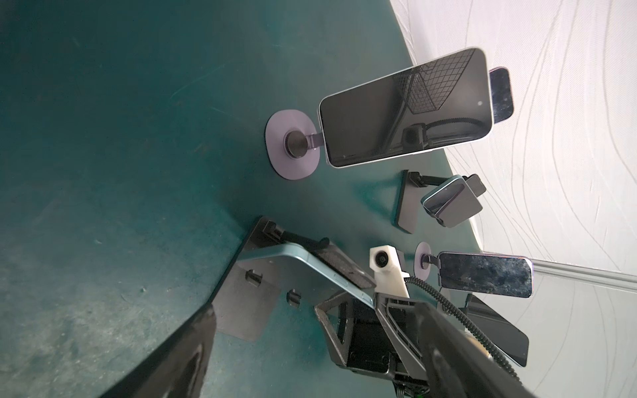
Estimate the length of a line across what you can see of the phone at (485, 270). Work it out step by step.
Actual size ≈ 7.0 cm
Opposite edges: (483, 292), (487, 254)
Apparent size = √((487 - 483)² + (292 - 254)²) = 38 px
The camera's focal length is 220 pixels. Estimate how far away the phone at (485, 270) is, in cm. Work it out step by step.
Distance from the camera = focal length · actual size / apparent size = 220 · 7.0 / 38 = 40.5 cm
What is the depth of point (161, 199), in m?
0.197
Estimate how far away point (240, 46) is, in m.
0.246
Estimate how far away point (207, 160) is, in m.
0.223
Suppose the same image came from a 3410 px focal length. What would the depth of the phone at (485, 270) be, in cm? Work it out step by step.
Distance from the camera = focal length · actual size / apparent size = 3410 · 7.0 / 38 = 628.2 cm
